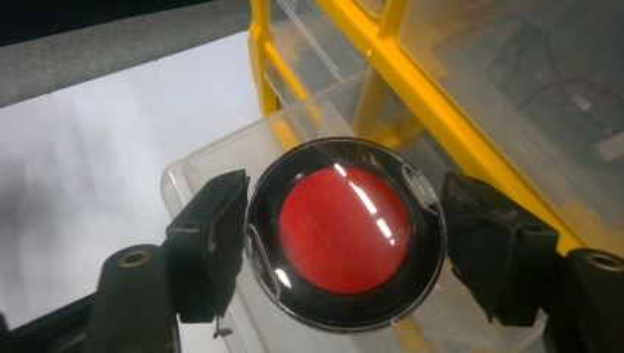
the depth at the yellow organizer at <412, 81>? -> approx. 12.7 cm
Depth reading at the spot at <280, 252>? -> approx. 8.1 cm
Please tell me the depth of the spot at <152, 16> as seen from the camera. -> approx. 124.3 cm
Need the farther of the spot at <567, 186> and the spot at <280, 147> from the camera. -> the spot at <280, 147>
